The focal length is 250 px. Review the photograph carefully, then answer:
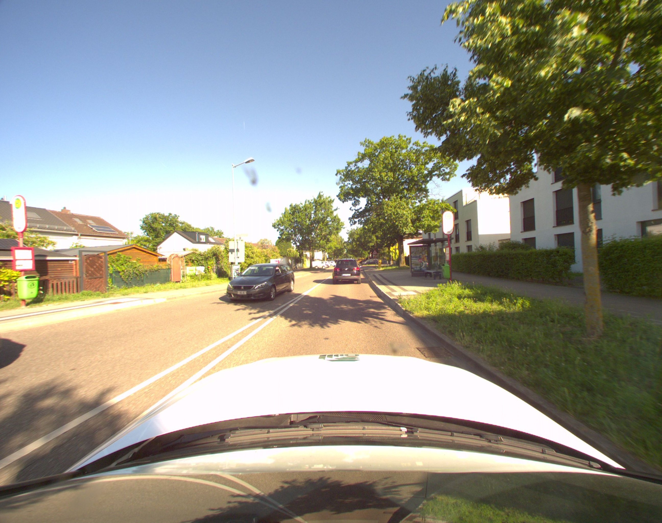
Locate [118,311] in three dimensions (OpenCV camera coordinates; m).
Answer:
(-6.91, 1.63, 7.88)

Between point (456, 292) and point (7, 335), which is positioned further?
point (456, 292)

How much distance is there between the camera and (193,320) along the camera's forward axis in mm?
6533

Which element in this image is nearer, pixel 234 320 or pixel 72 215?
pixel 234 320

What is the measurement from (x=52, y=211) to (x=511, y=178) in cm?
4390

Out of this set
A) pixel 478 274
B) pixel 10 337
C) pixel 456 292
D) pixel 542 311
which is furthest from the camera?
pixel 478 274

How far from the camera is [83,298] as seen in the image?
30.7ft

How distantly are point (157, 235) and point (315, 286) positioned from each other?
2860 inches

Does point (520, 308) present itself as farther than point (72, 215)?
No

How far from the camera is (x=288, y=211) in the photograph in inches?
1660

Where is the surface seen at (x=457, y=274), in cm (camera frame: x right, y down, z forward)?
(841, 99, 1711)

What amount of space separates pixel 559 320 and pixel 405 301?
11.5ft

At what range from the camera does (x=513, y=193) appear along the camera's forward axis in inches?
190

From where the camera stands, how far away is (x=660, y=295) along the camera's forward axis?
654cm

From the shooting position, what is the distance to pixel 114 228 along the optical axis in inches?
1280

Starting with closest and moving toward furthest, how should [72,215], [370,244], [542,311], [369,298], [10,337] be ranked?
[10,337] → [542,311] → [369,298] → [72,215] → [370,244]

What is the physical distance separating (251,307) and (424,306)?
5592 mm

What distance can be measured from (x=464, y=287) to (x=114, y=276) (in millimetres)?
16460

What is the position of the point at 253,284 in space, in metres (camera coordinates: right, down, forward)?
(-3.16, 0.94, 9.55)

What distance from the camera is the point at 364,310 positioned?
7733mm

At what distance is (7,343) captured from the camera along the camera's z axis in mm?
3391

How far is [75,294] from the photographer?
381 inches

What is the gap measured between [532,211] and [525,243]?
8.00 feet
